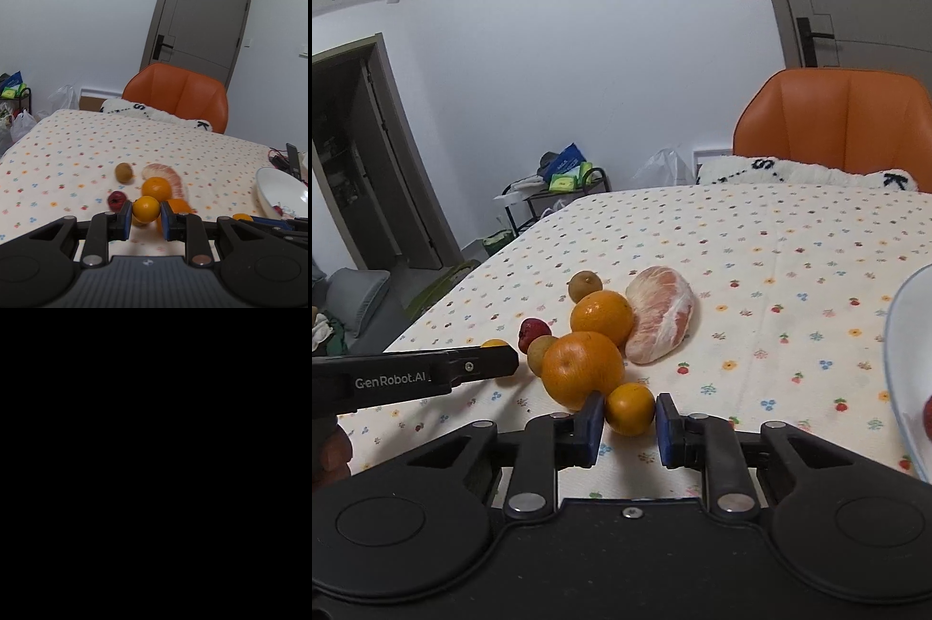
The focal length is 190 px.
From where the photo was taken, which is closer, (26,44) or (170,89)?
(170,89)

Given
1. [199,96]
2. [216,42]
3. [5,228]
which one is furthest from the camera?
[216,42]

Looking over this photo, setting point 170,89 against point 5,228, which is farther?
point 170,89

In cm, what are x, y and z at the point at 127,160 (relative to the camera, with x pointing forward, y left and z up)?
(30.9, 4.4, -1.0)

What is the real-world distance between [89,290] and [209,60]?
73.29 inches

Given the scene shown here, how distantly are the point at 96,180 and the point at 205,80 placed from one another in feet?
2.45

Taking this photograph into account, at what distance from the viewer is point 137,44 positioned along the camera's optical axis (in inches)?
55.91

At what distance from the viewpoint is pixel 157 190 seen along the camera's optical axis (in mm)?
215

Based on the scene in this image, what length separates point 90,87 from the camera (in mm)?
1551

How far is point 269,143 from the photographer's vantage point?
44.93 inches

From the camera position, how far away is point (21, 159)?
0.770ft

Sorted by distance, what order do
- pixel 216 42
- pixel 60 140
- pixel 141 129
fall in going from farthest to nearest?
1. pixel 216 42
2. pixel 141 129
3. pixel 60 140

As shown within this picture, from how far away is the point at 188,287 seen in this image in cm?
4.4

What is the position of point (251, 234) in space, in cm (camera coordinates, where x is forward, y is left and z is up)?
(7.7, -4.8, -3.9)

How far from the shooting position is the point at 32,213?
16.6 centimetres

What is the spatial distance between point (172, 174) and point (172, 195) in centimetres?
4.6

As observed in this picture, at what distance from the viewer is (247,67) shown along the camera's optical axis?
1406 millimetres

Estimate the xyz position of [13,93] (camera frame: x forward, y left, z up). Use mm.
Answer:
(1219, 1216, 541)

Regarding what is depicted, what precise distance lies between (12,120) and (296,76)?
207.5cm

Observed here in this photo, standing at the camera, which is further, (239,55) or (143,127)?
(239,55)

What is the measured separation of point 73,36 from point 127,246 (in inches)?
67.48

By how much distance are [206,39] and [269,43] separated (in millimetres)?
586

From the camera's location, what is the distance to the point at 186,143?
42.7 centimetres
